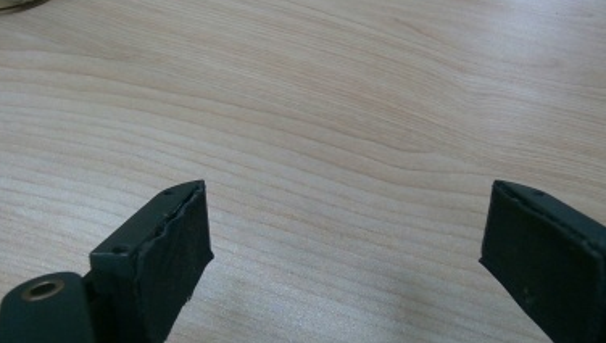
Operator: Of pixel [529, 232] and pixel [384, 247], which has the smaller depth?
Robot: Pixel [529, 232]
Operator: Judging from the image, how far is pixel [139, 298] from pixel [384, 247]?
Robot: Approximately 9.2 cm
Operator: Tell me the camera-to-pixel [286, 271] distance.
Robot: Approximately 12.5 cm
